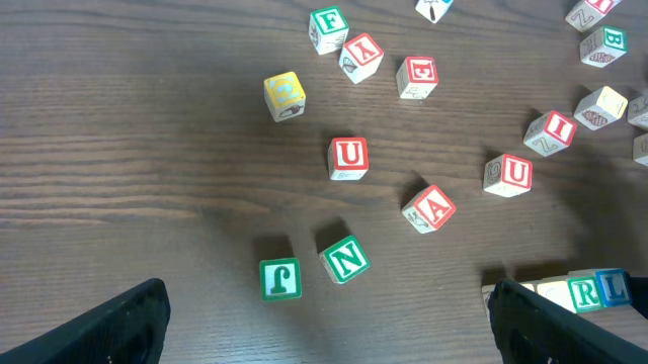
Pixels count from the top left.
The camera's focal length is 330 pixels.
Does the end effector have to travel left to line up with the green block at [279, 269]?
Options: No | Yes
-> Yes
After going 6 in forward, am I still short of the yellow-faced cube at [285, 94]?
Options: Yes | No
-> Yes
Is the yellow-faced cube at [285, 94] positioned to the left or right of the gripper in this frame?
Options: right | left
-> left
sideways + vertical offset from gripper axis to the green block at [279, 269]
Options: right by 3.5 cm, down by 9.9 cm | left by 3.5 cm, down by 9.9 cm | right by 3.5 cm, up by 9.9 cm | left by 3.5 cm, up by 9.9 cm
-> left by 3.5 cm, down by 9.9 cm
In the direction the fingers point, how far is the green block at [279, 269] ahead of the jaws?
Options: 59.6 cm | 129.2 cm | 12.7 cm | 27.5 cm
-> 12.7 cm
